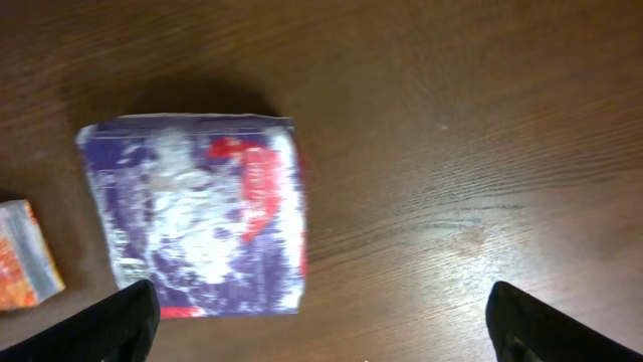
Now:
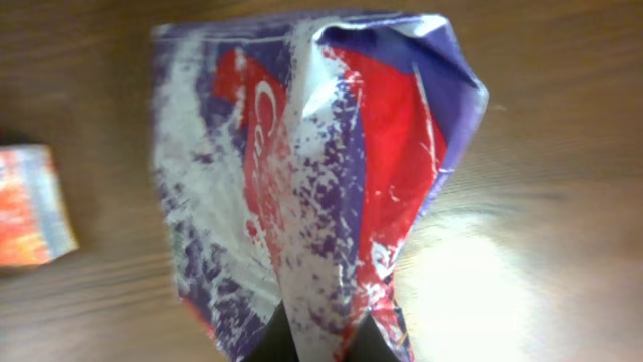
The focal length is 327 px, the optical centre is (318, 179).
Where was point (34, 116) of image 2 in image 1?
[17, 174]
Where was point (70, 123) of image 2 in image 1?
[49, 178]
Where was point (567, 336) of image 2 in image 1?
hidden
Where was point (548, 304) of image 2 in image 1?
hidden
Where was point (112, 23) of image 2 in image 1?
[76, 89]
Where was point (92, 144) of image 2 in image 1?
[70, 195]
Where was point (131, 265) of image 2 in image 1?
hidden
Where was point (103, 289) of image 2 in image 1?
hidden
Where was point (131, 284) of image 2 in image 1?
hidden
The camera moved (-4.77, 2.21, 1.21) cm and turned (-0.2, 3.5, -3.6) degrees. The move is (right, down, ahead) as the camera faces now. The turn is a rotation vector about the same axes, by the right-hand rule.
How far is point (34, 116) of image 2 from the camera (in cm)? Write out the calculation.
In image 1: (17, 174)
Lens distortion: small
Corrected for the turn = (17, 174) rotated by (0.2, -3.5, 3.6) degrees = (-21, 152)
Disparity in x = -21 - 34 = -55 px
Pixels from centre = -21 - 318 = -339 px
Depth = (focal length * move right - pixels from centre * move ahead) / disparity = (327 * (-4.77) - (-339) * 1.21) / (-55) = (-1559.79 - (-410.19)) / (-55) = -1149.6 / (-55) = 20.9 cm
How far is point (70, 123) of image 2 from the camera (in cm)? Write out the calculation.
In image 1: (49, 178)
Lens distortion: small
Corrected for the turn = (49, 178) rotated by (0.2, -3.5, 3.6) degrees = (14, 158)
Disparity in x = 14 - 70 = -56 px
Pixels from centre = 14 - 318 = -304 px
Depth = (focal length * move right - pixels from centre * move ahead) / disparity = (327 * (-4.77) - (-304) * 1.21) / (-56) = (-1559.79 - (-367.84)) / (-56) = -1191.95 / (-56) = 21.3 cm
